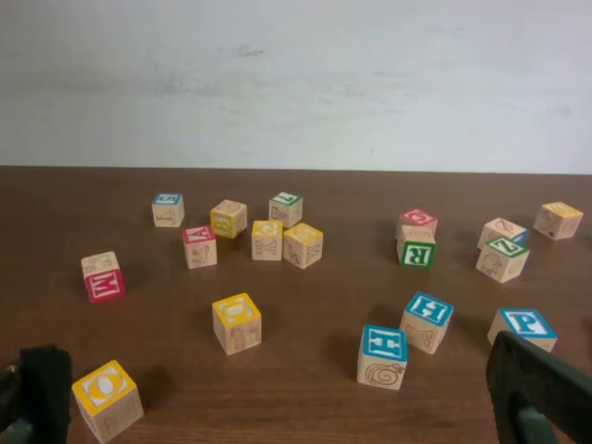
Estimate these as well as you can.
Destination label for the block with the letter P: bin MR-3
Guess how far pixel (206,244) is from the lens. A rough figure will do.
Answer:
39 cm
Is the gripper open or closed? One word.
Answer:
Open
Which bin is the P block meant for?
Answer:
Bin MR-3
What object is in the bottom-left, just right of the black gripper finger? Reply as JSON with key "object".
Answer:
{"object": "yellow letter block"}
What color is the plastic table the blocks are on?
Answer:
The surface isn't plastic-looking; it appears to be dark brown wood.
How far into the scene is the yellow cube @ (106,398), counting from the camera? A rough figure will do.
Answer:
23 cm
